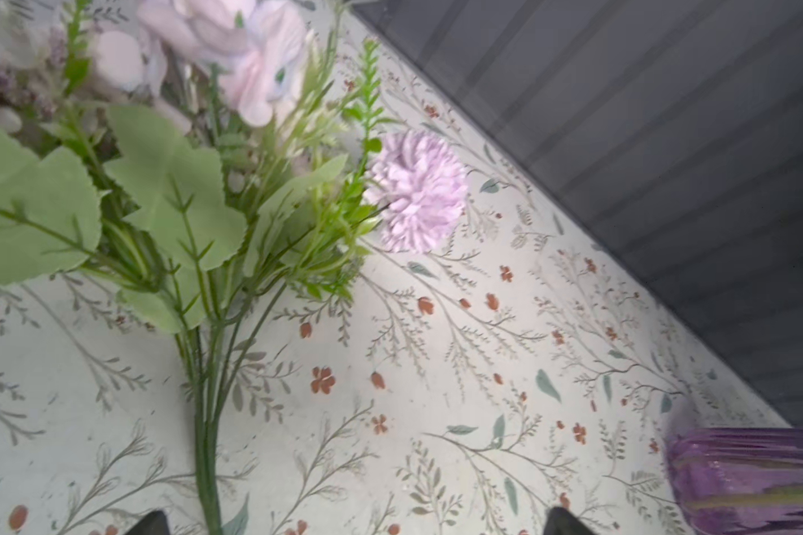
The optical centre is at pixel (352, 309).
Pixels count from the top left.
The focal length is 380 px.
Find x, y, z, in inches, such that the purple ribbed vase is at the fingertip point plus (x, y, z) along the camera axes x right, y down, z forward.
(13.2, 3.3, 8.0)

